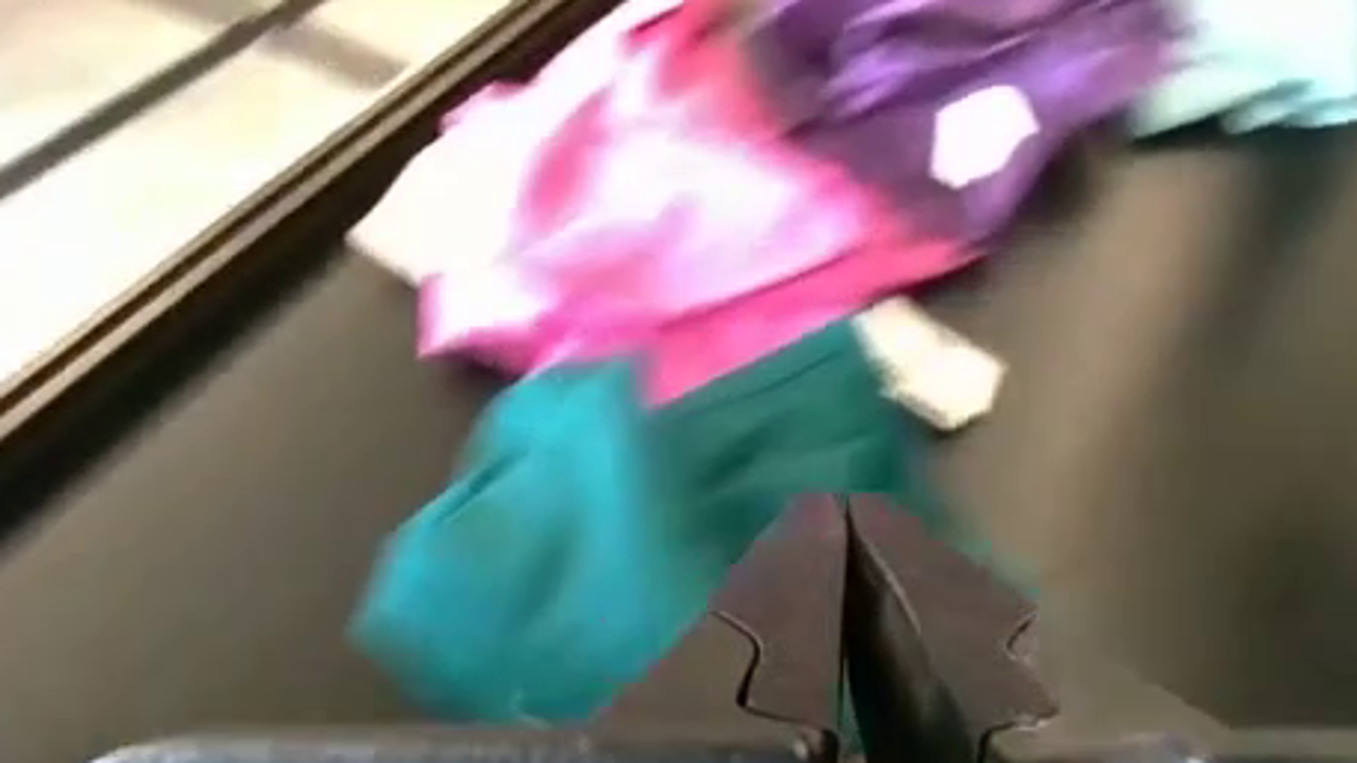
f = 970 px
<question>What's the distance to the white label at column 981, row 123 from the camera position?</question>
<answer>In camera coordinates, the white label at column 981, row 123 has a depth of 38.6 cm.</answer>
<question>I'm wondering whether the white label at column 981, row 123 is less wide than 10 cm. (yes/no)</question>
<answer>Yes.</answer>
